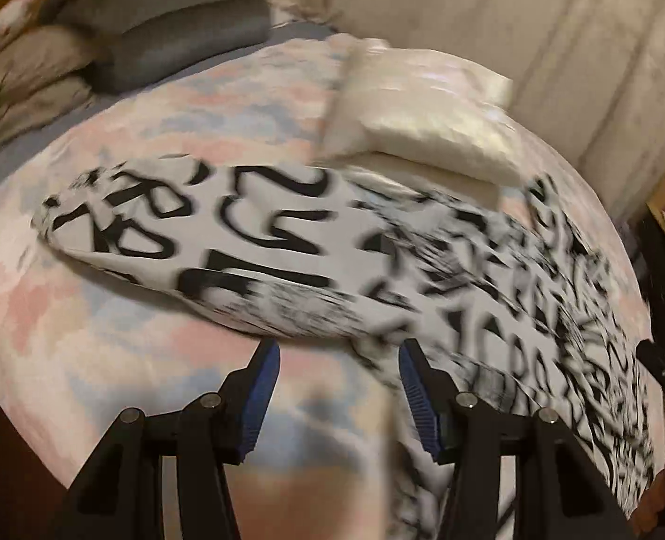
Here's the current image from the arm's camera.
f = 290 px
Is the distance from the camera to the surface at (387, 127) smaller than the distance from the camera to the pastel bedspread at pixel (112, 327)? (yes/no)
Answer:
no
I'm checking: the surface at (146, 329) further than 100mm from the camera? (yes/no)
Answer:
yes
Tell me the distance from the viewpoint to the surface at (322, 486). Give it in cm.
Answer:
14.8cm
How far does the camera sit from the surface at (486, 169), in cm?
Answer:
32.9cm
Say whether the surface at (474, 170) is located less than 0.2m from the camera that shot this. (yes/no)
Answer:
no
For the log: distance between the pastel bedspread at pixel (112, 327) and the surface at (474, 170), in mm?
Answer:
420mm
